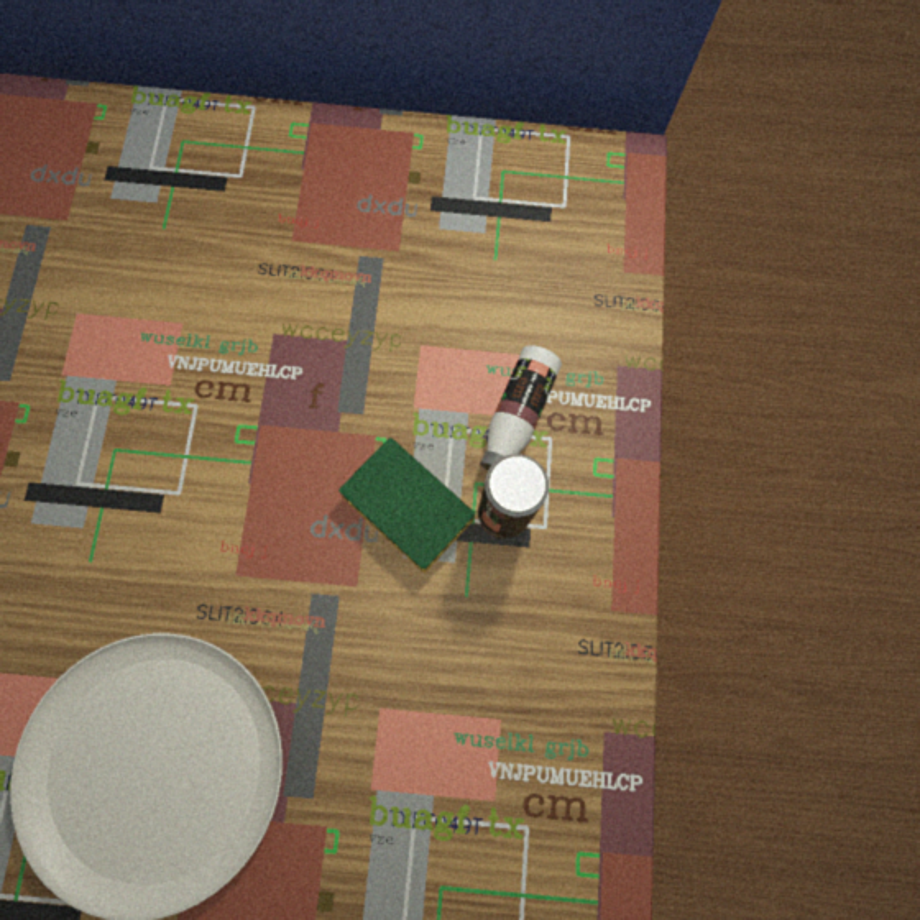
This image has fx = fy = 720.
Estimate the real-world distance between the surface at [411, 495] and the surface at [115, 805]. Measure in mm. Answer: approx. 381 millimetres
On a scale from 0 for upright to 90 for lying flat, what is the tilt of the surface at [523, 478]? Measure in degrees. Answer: approx. 90°
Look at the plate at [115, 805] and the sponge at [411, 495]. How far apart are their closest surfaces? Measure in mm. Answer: approx. 174 millimetres
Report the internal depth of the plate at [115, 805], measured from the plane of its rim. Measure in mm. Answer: approx. 16 millimetres
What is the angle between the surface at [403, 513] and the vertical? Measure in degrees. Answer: approx. 90°
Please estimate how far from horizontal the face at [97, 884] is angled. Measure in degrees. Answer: approx. 24°
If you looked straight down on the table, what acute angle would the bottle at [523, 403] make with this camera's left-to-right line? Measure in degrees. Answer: approx. 67°
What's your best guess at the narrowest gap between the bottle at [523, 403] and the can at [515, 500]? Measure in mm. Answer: approx. 7 millimetres
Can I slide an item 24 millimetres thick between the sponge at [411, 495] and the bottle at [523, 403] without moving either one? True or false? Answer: true
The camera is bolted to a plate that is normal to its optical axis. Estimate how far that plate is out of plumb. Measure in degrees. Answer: approx. 75°
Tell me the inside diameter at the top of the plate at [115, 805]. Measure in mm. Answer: approx. 232 millimetres
